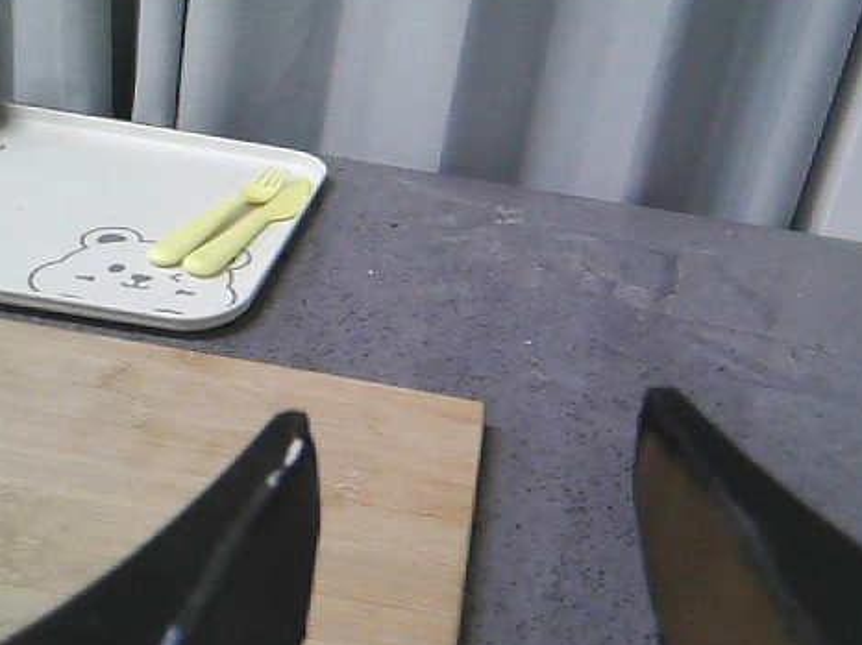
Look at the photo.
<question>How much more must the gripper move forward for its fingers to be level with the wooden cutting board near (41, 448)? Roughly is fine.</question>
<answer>22cm.</answer>
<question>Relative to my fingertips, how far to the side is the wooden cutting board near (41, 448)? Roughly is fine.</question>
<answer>Left: 18cm.</answer>
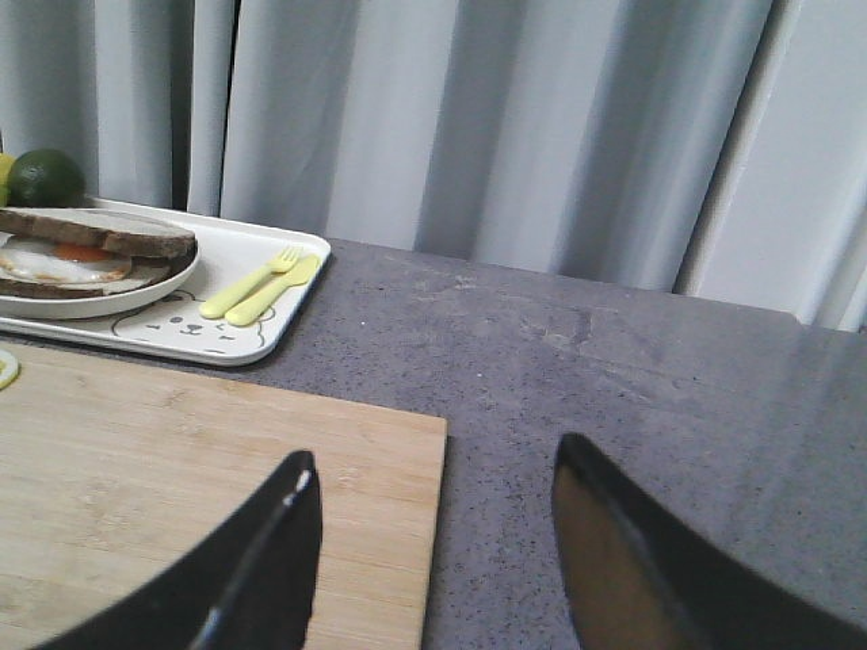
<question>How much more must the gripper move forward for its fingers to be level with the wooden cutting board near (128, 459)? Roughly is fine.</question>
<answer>22cm.</answer>
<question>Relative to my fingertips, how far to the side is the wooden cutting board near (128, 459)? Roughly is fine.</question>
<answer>Left: 17cm.</answer>
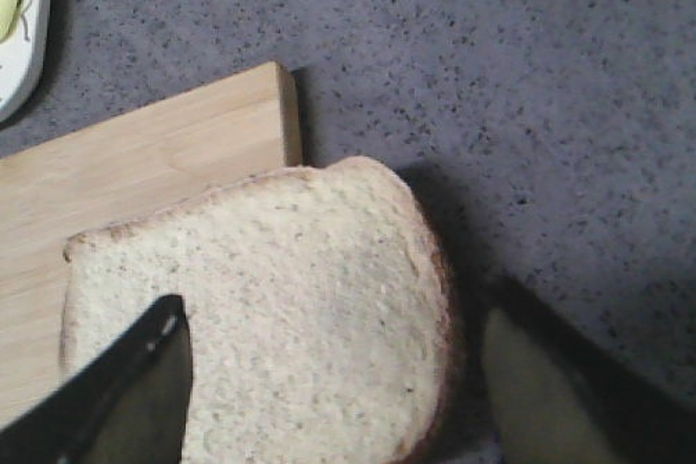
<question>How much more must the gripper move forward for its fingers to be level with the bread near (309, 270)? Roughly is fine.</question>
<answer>9cm.</answer>
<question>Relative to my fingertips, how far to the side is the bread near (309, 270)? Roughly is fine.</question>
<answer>Left: 1cm.</answer>
